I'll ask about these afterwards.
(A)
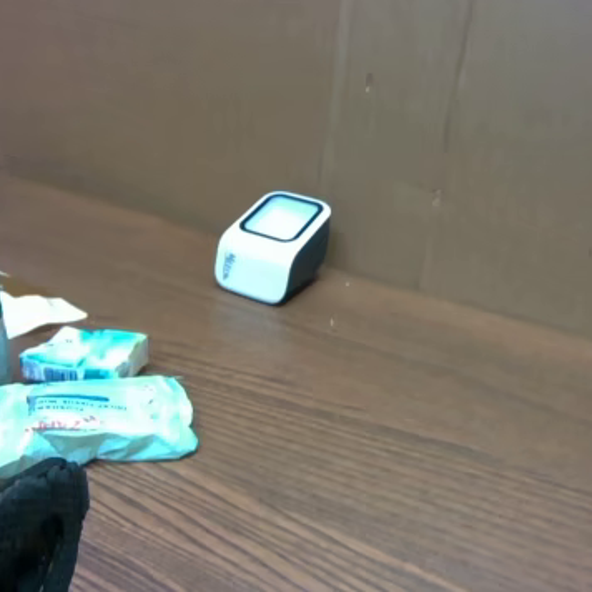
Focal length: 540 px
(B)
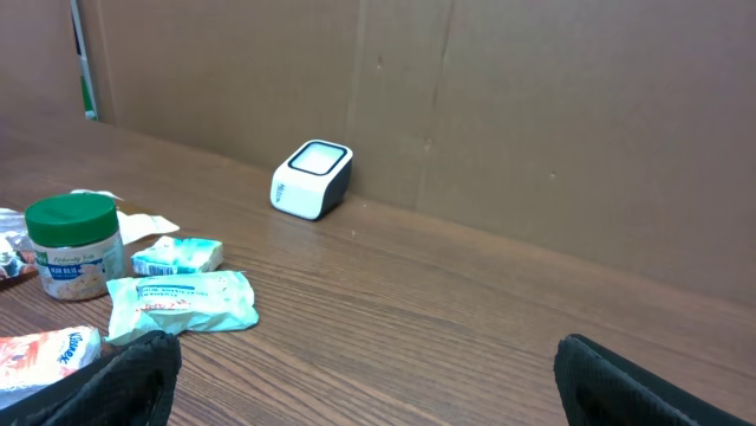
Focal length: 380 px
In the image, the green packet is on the left.
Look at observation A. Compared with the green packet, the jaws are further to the right in the image.
